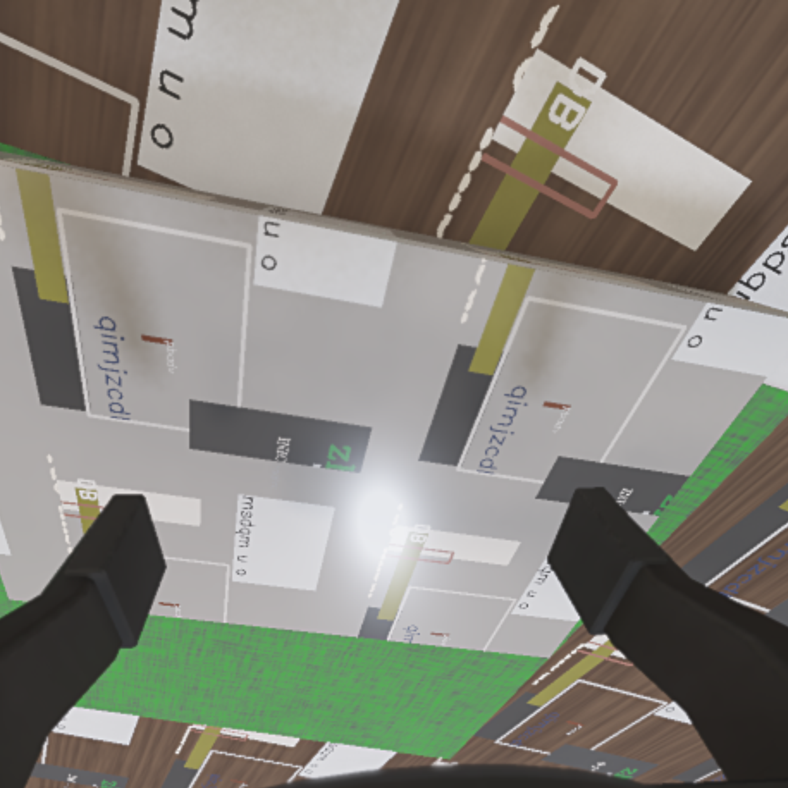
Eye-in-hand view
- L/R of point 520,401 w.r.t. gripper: right
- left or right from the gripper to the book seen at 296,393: left
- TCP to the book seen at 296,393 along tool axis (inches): 1.5
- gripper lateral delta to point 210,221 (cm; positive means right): -3.6
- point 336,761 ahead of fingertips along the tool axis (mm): 55
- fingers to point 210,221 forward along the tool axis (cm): 3.9
